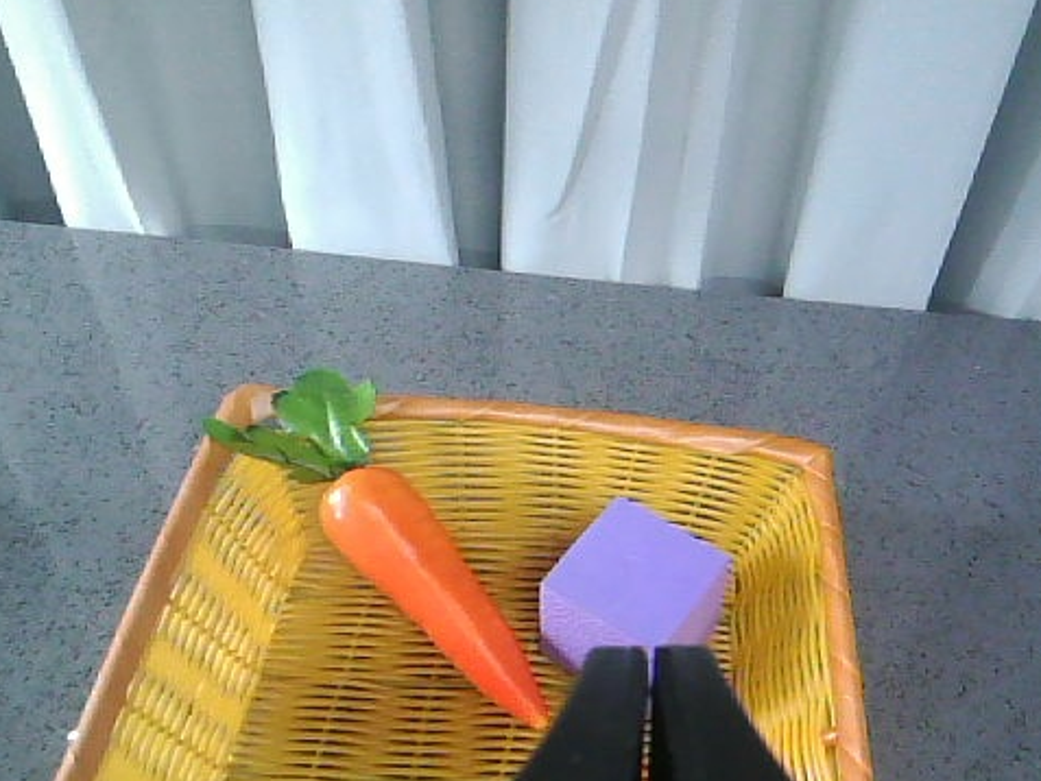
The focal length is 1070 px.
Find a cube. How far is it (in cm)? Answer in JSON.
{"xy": [631, 581], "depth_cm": 45.5}
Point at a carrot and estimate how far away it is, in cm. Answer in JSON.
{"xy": [426, 590], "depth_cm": 46.4}
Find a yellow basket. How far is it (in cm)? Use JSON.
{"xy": [830, 598], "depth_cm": 46.7}
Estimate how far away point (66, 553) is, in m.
0.509
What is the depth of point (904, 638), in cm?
53.6
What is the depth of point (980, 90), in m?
0.575
